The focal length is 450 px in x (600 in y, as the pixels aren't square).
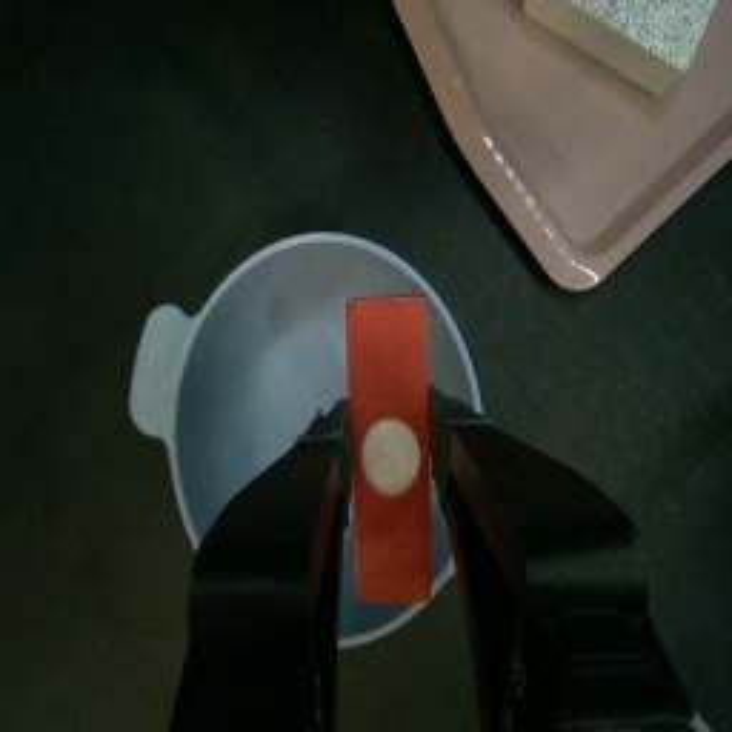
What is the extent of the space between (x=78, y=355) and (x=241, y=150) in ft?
0.386

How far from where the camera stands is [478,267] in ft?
0.727

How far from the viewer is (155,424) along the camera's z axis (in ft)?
0.669

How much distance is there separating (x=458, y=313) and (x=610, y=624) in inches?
6.26

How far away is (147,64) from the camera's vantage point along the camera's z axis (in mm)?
232

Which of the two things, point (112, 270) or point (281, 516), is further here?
point (112, 270)

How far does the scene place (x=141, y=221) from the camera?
0.232m

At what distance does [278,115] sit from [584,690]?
8.76 inches

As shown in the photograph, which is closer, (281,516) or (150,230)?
(281,516)

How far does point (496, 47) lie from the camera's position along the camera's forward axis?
21.7cm

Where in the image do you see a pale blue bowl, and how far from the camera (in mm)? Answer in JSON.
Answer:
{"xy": [230, 344], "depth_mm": 211}

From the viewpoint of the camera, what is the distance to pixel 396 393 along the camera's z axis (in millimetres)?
132

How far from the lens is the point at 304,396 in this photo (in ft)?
0.740

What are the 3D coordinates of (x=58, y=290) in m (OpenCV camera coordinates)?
(-0.163, -0.029, 0.235)

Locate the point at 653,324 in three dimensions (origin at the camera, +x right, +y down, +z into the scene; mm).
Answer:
(139, -14, 217)

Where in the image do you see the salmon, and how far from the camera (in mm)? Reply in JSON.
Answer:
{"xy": [387, 387], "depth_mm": 132}

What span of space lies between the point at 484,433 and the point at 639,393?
15.0 centimetres

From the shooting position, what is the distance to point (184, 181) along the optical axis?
231 mm

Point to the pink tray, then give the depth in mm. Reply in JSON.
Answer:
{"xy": [573, 144], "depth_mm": 216}
